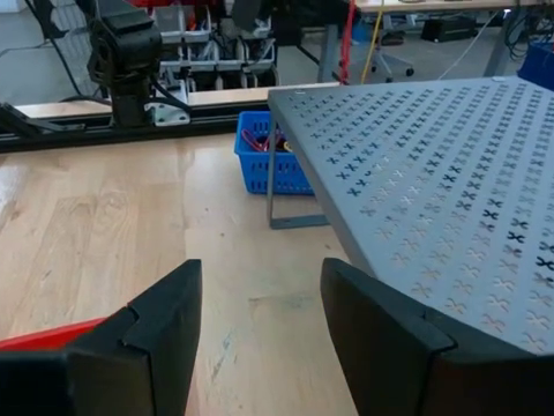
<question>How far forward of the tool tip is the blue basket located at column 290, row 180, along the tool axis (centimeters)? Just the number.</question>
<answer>28.9</answer>
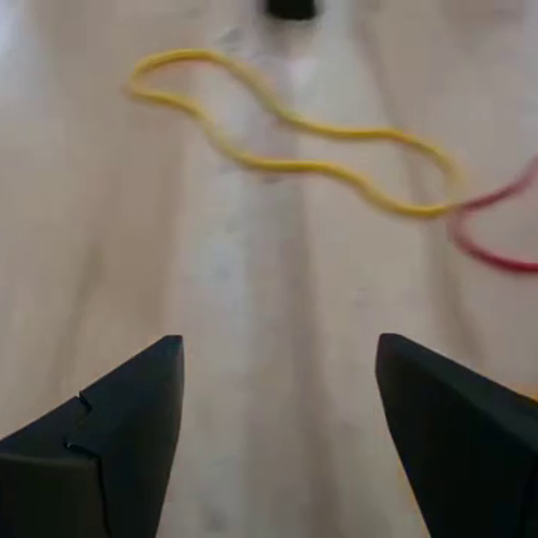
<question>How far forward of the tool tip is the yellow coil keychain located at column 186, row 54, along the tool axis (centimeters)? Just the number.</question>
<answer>16.4</answer>
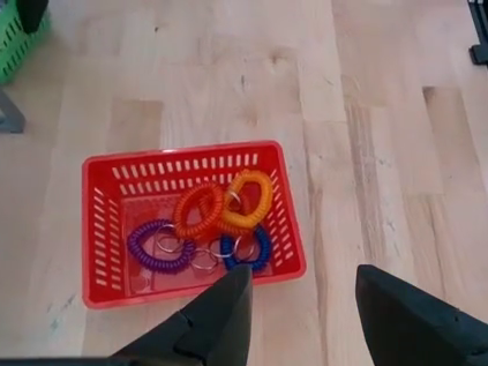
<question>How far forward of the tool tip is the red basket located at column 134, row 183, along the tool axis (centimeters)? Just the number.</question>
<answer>20.3</answer>
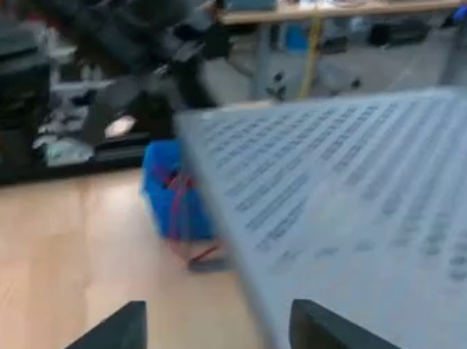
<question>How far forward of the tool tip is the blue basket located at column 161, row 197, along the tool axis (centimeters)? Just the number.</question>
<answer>28.9</answer>
